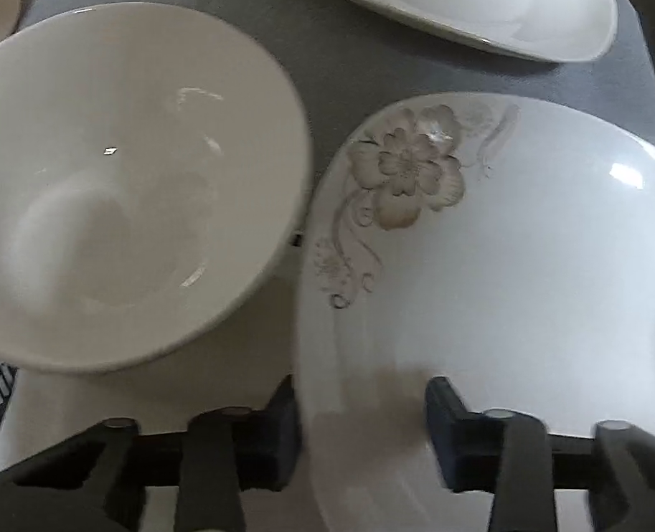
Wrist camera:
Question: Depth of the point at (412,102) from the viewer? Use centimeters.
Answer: 19

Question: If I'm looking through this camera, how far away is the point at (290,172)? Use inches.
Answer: 5

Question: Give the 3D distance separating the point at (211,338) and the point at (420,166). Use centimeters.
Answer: 9

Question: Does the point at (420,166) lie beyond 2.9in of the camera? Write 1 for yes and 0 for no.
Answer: 1

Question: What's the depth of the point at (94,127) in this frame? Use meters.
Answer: 0.16

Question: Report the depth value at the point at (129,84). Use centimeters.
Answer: 15

